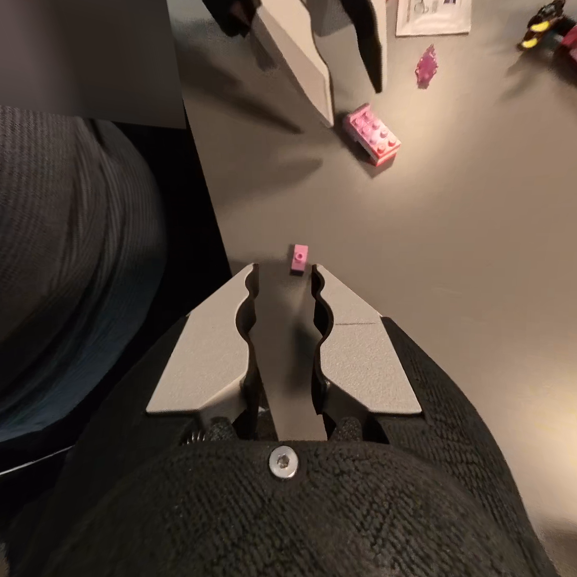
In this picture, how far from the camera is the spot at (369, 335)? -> 8.6 centimetres
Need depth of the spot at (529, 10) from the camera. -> 17.6 centimetres
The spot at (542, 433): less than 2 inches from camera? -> no
